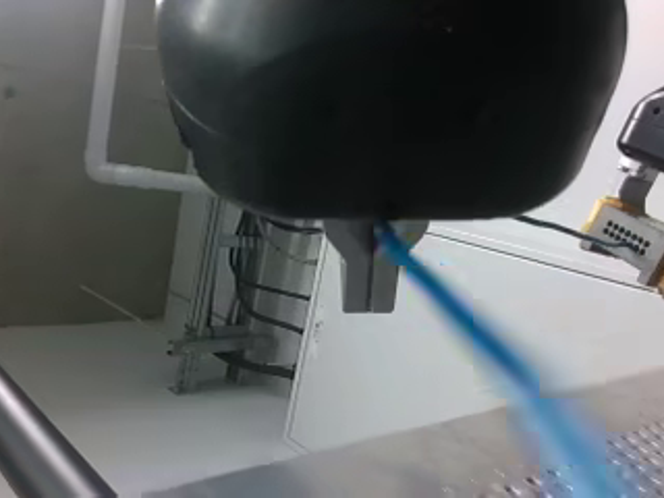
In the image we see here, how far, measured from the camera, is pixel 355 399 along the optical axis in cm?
158.1

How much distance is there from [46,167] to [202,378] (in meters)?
0.901

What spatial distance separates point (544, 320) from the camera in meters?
1.228

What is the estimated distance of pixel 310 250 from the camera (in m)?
2.004

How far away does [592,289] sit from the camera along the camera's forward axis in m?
1.166

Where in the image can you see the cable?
(465, 335)

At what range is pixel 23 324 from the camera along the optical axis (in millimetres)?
2252

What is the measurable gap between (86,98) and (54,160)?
242 mm

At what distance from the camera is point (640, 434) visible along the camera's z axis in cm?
39.3

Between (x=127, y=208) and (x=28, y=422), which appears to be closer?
(x=28, y=422)

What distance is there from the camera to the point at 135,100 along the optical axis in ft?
7.480

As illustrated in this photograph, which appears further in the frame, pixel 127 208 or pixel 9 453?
pixel 127 208

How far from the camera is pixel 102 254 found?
2.396 meters

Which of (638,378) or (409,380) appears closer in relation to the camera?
(638,378)

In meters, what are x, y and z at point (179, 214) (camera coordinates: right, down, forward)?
(-0.630, -0.141, 2.599)

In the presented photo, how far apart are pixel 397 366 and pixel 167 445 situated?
2.116 feet

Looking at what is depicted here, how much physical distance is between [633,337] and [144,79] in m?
1.846

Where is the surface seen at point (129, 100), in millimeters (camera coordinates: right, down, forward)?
(-723, -530, 2266)
